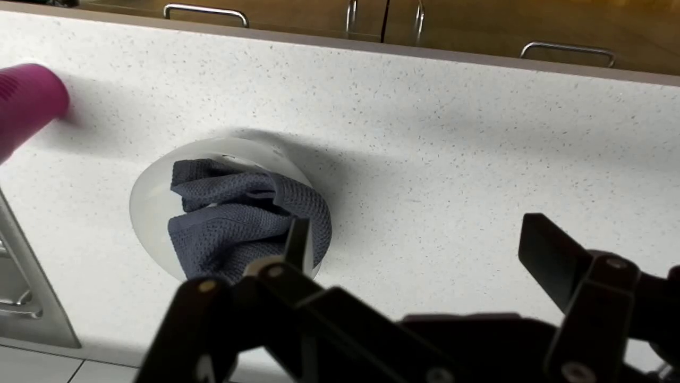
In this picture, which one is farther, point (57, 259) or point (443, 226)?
point (57, 259)

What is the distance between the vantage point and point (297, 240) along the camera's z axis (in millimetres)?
135

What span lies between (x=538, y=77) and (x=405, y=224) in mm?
211

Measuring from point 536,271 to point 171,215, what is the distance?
377 mm

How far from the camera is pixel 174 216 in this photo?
15.45 inches

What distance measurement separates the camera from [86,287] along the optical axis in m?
0.627

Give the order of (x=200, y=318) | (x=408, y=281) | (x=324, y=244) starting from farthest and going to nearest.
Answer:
1. (x=408, y=281)
2. (x=324, y=244)
3. (x=200, y=318)

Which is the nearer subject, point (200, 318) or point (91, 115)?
point (200, 318)

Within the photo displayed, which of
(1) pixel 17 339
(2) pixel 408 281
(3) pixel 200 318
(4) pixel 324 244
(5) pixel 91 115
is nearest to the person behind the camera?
(3) pixel 200 318

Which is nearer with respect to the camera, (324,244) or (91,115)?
(324,244)

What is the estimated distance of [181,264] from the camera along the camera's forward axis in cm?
38.9

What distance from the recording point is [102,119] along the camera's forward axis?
44.6cm

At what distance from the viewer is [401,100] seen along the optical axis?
1.269ft

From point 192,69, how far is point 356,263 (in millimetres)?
304

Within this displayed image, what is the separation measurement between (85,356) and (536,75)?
0.886m

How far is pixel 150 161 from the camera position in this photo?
1.545ft

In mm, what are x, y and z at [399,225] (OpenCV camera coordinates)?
(68, 40, 474)

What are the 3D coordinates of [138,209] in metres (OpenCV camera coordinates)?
(-0.217, 0.017, 0.414)

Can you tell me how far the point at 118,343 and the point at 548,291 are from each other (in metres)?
0.785

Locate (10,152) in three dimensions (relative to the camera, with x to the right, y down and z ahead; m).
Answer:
(-0.307, -0.038, 0.361)

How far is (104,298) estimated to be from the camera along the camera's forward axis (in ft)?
2.090

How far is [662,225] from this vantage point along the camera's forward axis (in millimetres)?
424
